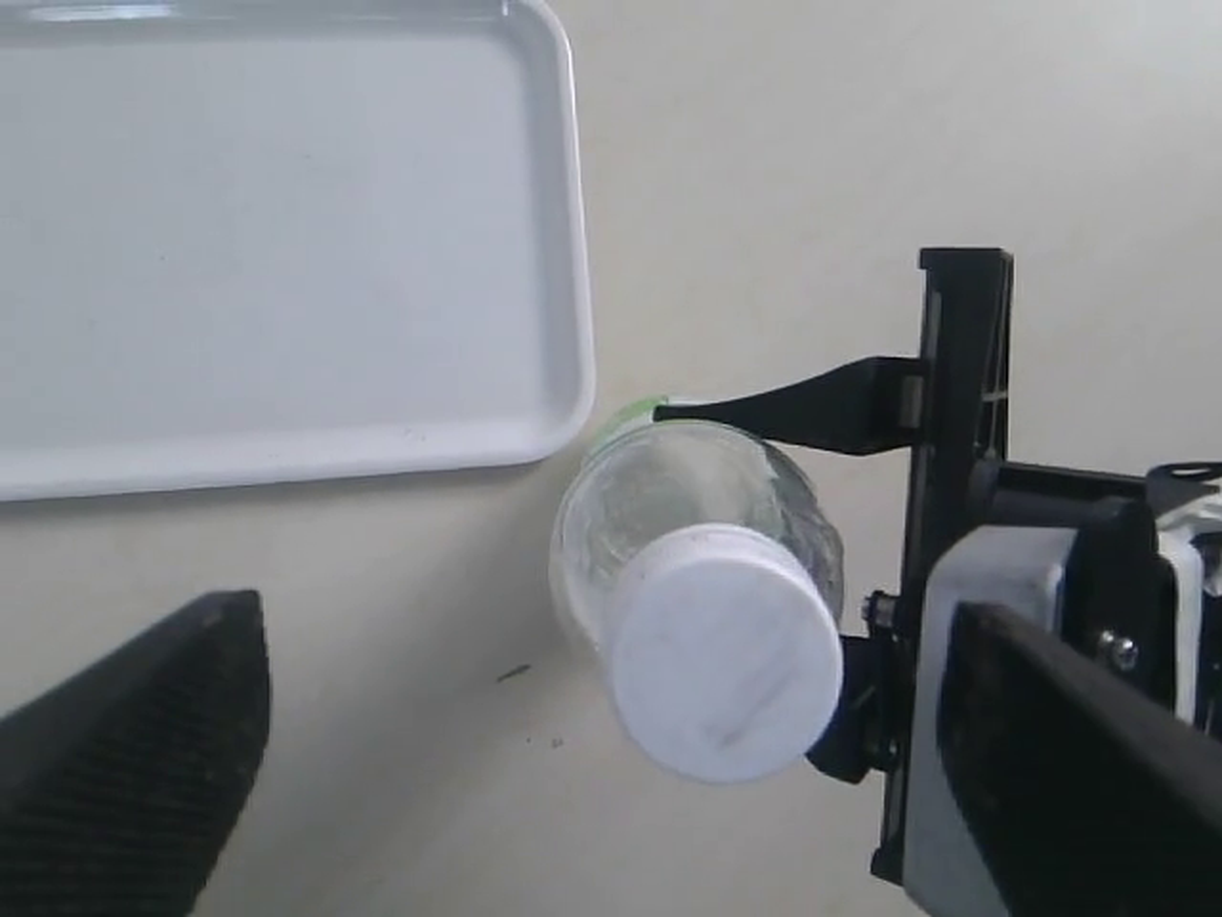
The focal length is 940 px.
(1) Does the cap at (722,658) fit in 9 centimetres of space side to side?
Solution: yes
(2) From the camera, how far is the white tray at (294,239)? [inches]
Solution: Looks like 14.9 inches.
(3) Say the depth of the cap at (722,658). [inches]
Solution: 5.8 inches, roughly.
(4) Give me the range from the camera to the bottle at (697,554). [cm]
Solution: 14.8 centimetres or so.
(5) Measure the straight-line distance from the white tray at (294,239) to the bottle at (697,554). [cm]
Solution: Somewhere around 28.5 centimetres.
